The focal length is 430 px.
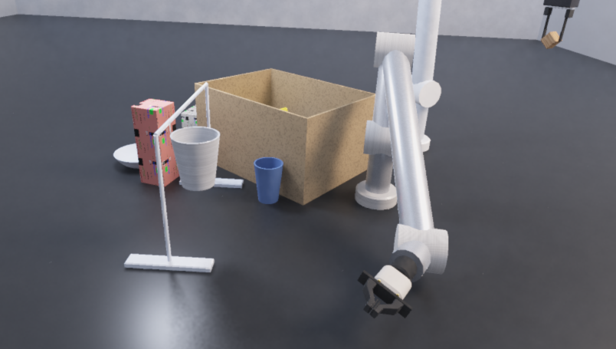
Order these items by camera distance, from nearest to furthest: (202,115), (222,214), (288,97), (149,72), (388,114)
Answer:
(388,114), (222,214), (202,115), (288,97), (149,72)

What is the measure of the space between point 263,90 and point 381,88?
50.7 centimetres

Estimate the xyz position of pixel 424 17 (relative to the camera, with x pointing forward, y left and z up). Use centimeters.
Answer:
(122.3, -32.9, 44.6)

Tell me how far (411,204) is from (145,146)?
66.0 centimetres

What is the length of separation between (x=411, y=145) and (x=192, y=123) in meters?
0.863

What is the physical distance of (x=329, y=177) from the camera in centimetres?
110.7

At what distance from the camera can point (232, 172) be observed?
1193mm

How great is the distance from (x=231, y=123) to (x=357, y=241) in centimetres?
46.1

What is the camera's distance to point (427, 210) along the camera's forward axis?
80.1 centimetres

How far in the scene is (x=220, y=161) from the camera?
3.983 feet

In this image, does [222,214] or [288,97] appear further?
[288,97]

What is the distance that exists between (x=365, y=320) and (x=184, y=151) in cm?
42.1

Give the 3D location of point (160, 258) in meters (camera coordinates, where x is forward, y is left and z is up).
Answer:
(0.824, 0.279, -0.158)

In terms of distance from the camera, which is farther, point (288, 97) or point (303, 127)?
point (288, 97)

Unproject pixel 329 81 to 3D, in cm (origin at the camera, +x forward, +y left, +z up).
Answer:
(218.1, -11.0, 46.8)

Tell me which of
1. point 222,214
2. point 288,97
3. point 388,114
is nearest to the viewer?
point 388,114

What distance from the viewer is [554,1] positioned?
1422 millimetres

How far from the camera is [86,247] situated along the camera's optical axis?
863 millimetres

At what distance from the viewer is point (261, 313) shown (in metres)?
0.723

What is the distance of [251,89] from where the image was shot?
4.412 feet

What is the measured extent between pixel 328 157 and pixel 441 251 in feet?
1.342

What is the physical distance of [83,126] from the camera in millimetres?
1453
